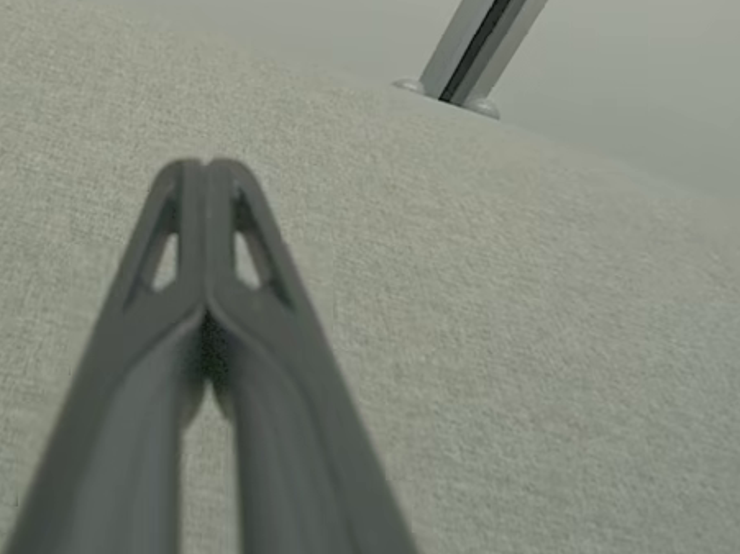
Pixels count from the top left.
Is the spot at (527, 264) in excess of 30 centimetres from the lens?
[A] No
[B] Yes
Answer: B
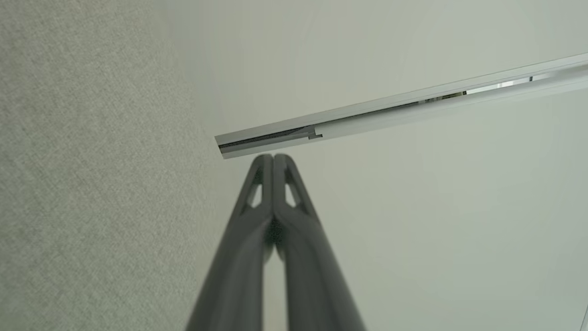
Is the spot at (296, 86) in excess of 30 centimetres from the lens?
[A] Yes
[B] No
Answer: A
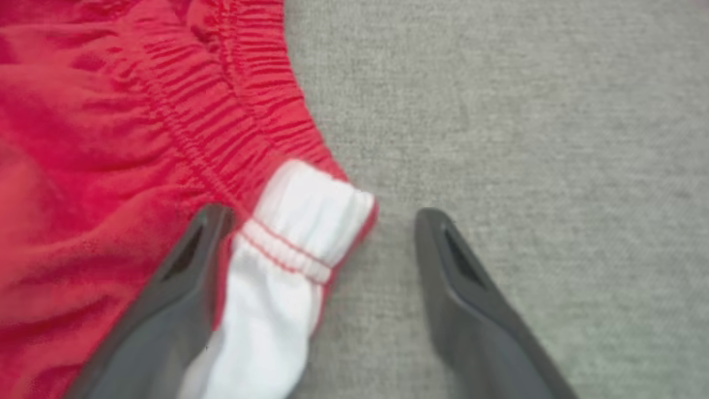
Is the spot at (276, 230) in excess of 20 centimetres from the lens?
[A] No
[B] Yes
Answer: A
